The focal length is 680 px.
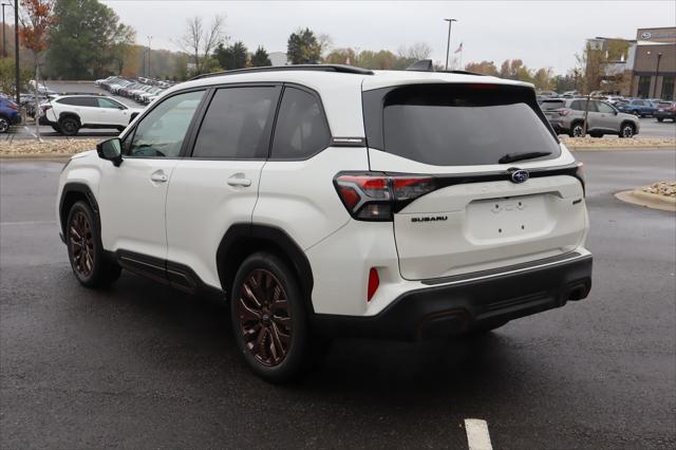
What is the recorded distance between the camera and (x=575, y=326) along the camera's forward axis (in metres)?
5.12

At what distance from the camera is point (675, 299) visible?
5.93 m

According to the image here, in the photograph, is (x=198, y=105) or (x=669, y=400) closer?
(x=669, y=400)

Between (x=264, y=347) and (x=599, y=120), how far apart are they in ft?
92.1

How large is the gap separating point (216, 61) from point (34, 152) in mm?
59873

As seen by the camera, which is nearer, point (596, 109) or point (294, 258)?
point (294, 258)

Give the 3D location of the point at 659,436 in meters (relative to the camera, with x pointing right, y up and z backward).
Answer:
(1.63, -1.07, -3.44)

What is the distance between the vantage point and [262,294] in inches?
156

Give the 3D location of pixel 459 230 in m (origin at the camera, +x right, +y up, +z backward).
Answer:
(0.63, -0.03, -3.49)

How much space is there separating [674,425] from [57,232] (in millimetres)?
7061

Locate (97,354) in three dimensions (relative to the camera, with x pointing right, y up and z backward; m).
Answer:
(-1.57, -0.85, -4.43)

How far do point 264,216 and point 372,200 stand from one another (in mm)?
744

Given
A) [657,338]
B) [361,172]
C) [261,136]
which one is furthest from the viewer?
[657,338]

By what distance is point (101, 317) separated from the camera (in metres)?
5.18

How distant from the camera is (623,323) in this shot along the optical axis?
5.21 meters

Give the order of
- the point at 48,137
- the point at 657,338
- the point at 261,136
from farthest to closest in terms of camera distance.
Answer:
the point at 48,137, the point at 657,338, the point at 261,136

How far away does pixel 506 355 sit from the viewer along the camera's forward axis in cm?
451

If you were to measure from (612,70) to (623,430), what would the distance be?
44.6 meters

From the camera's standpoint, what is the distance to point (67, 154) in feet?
58.9

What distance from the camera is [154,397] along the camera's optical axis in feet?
12.5

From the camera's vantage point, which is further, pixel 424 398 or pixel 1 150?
pixel 1 150

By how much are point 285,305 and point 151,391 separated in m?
0.93

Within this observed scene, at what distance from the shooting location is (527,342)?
4758 millimetres
